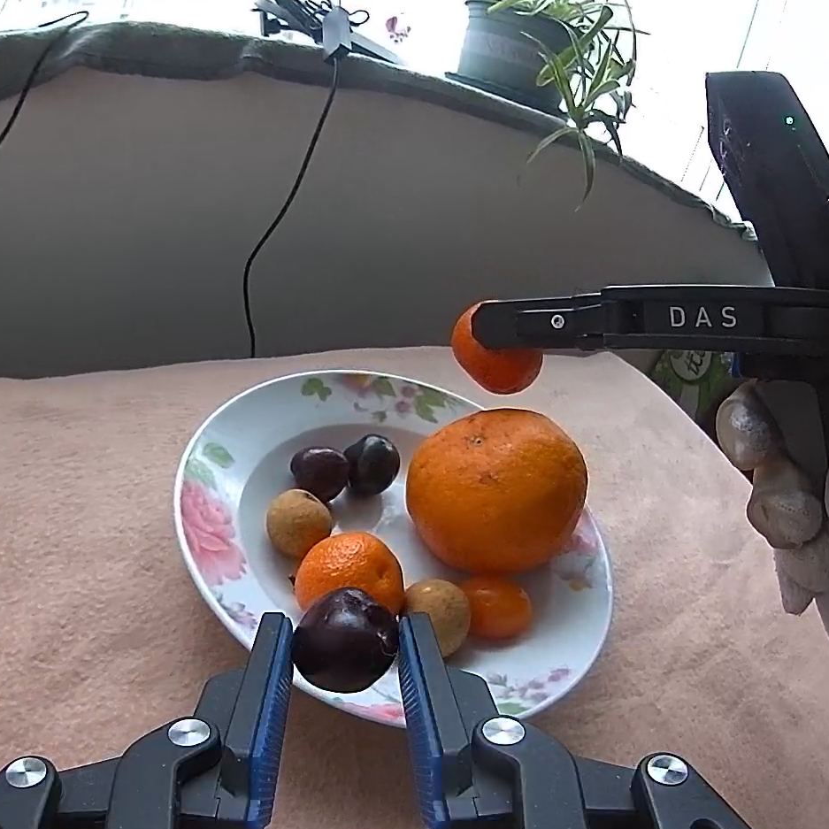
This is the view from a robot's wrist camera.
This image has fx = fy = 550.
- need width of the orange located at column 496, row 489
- around 7.2 centimeters
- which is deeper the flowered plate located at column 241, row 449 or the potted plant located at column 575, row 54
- the potted plant
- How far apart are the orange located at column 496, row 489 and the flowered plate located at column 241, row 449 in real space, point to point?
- around 10.5 centimeters
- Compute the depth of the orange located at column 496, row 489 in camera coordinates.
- around 19.0 centimeters
